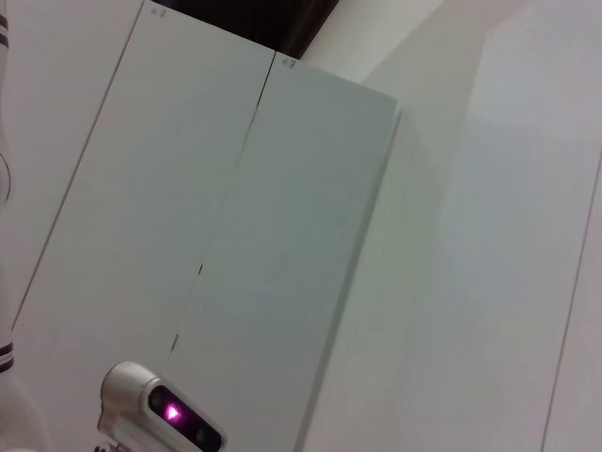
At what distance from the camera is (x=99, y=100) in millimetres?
1392

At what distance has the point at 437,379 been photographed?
36.31 inches

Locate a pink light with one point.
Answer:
[172,412]

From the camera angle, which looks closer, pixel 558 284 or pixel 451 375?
pixel 558 284

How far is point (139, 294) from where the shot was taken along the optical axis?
136.2 centimetres

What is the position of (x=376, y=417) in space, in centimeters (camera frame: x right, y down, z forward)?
(13.1, 35.7, 107.9)

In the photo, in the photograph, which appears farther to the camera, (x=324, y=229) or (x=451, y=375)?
(x=324, y=229)

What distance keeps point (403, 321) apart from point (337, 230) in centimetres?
42.0

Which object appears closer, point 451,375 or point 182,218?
point 451,375

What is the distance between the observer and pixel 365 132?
1503 millimetres

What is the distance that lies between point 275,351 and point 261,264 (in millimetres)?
218

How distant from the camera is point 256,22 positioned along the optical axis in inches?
150.08

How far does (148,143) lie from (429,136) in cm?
67.5

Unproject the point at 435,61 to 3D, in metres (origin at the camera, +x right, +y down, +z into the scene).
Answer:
(0.310, -0.401, 1.379)

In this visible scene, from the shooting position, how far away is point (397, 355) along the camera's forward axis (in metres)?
1.08

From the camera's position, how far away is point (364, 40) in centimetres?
205.8

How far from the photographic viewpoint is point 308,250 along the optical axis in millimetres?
1445

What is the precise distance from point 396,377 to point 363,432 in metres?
0.14
